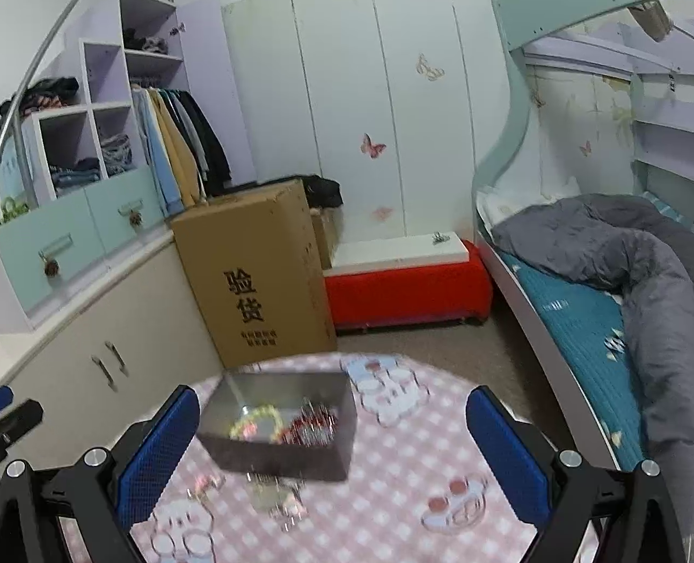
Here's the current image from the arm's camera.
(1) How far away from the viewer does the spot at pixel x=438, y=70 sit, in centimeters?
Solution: 134.1 centimeters
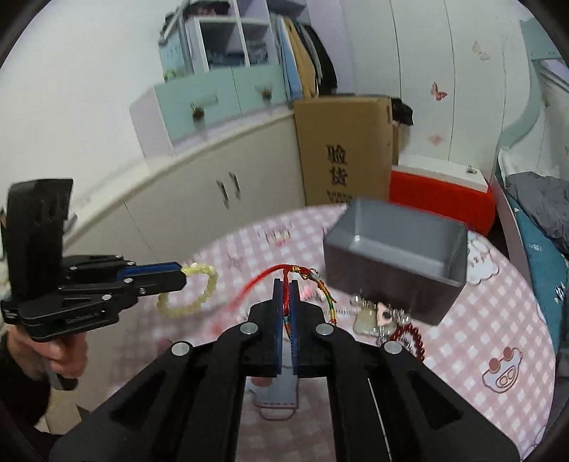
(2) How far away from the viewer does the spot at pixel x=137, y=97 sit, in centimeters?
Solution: 76.8 centimeters
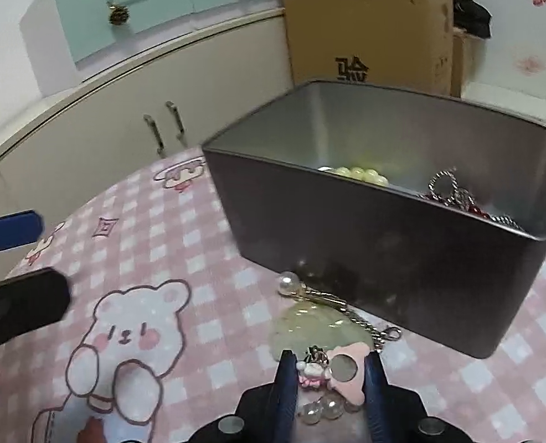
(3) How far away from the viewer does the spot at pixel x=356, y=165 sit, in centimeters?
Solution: 21.6 centimeters
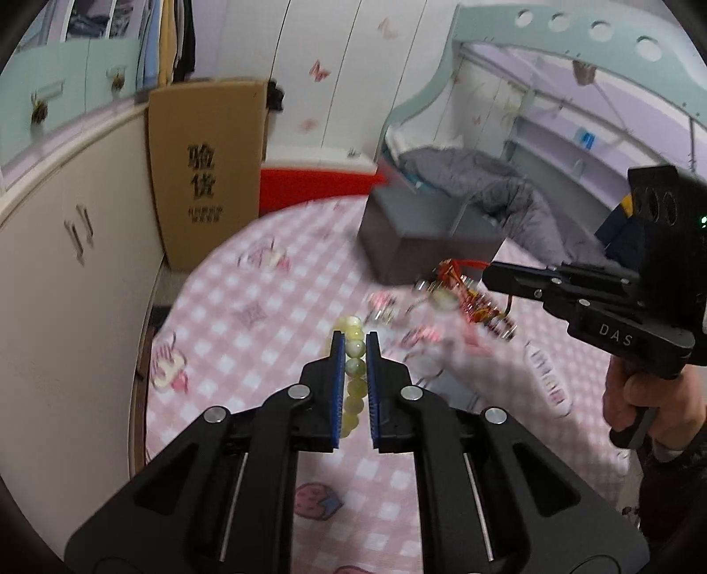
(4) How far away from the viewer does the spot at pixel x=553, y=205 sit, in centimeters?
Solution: 120.0 centimeters
